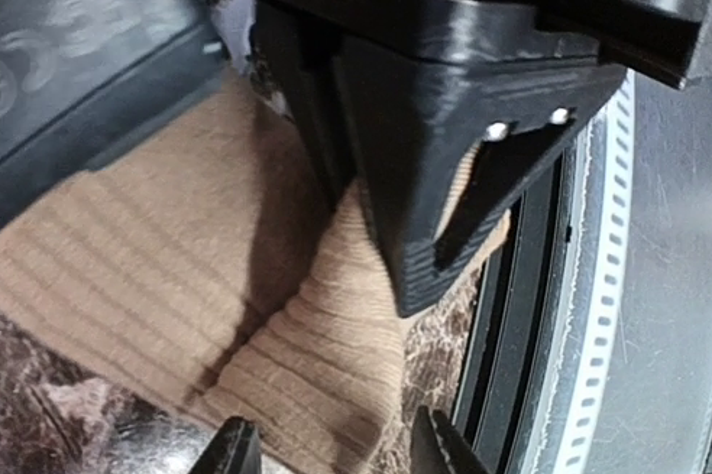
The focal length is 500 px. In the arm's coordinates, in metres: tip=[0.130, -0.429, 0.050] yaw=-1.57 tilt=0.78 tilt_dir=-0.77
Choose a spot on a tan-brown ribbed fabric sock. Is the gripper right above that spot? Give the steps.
Tan-brown ribbed fabric sock: at (158, 270)
Where the gripper would land: (320, 426)
Gap right in the image ≈ -0.027 m
Gap up in the image ≈ 0.034 m
Image right, in the arm's axes = (cos(yaw), sin(yaw)) = (cos(-1.57), sin(-1.57)) = (0.001, -1.000)
Image up, in the arm's axes = (-sin(yaw), cos(yaw)) = (1.000, 0.001)
Move = gap right × image right + gap up × image up = -0.027 × (0.001, -1.000) + 0.034 × (1.000, 0.001) = (0.034, 0.027) m
Target = tip + move = (0.130, -0.429) + (0.034, 0.027) = (0.164, -0.402) m
Length of the move = √(0.034² + 0.027²) = 0.043 m
Lined up (within 0.02 m)? 0.043 ≥ 0.02, so no
